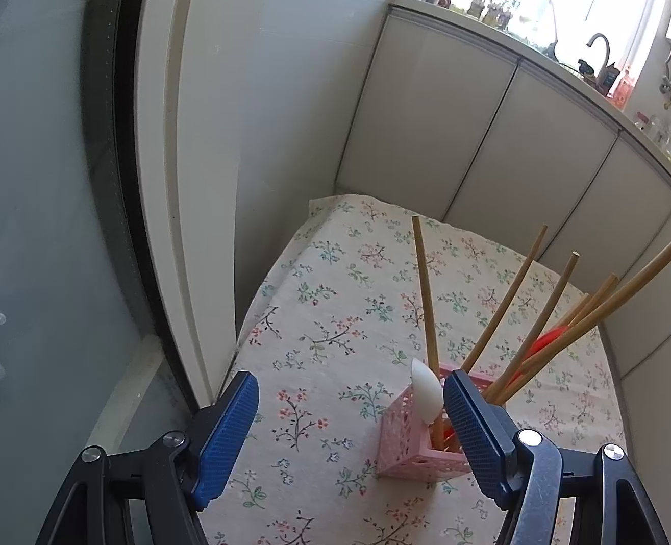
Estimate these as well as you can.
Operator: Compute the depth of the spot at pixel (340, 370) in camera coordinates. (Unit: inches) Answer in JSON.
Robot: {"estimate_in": 12.5}
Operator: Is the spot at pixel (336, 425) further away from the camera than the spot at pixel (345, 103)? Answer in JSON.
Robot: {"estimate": false}
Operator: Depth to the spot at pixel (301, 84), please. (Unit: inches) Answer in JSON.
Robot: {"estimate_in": 18.8}
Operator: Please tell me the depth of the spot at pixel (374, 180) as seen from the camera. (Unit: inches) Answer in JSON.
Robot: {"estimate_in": 41.3}
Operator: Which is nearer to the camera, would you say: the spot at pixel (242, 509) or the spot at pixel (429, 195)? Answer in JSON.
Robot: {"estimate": "spot at pixel (242, 509)"}
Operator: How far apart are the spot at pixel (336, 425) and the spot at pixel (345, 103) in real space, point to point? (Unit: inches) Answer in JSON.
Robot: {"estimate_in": 31.6}
